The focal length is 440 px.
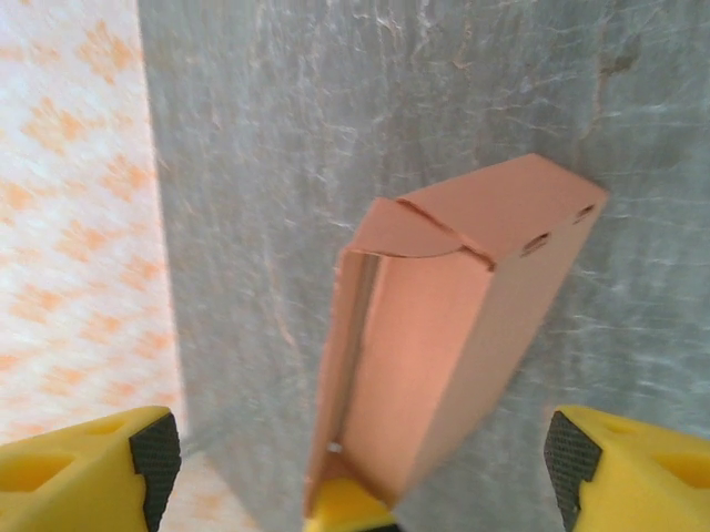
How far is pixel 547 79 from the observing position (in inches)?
7.64

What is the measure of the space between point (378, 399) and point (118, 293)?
0.541 metres

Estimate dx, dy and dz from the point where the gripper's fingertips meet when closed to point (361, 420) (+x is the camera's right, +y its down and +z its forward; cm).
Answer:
(0.0, 3.5, 9.8)

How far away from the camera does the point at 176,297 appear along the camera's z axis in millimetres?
632

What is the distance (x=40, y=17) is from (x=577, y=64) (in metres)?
0.474

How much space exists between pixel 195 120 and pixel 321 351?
262 millimetres

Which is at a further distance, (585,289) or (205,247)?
(205,247)

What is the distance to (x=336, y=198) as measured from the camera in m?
0.319

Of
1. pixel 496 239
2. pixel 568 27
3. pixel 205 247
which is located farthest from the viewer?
pixel 205 247

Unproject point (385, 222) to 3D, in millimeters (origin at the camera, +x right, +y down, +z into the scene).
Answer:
(9, -13, 143)

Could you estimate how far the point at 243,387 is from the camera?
55.6 cm

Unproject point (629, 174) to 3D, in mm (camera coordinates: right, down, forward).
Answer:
(115, -37, 183)

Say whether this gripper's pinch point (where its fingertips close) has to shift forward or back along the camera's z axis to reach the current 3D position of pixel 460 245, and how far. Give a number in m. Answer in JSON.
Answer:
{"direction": "forward", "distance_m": 0.044}

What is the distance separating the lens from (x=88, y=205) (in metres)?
0.515

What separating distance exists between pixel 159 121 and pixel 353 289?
1.452ft

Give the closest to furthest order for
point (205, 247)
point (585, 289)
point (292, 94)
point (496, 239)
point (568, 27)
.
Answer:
point (496, 239)
point (568, 27)
point (585, 289)
point (292, 94)
point (205, 247)

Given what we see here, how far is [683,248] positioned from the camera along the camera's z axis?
0.177 meters

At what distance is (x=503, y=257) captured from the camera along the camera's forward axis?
13.4 centimetres

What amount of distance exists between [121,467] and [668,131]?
0.207m

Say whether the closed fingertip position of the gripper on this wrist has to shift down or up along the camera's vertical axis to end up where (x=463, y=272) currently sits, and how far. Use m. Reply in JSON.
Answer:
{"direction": "up", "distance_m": 0.032}

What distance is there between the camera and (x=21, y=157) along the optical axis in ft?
1.466

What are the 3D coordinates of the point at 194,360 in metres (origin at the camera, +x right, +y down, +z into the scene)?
(-0.253, 0.151, 0.662)

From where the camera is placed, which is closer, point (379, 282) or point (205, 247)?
point (379, 282)

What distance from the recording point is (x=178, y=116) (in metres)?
0.456

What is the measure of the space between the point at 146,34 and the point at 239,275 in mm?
270

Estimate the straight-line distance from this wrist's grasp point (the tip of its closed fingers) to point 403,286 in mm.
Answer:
68
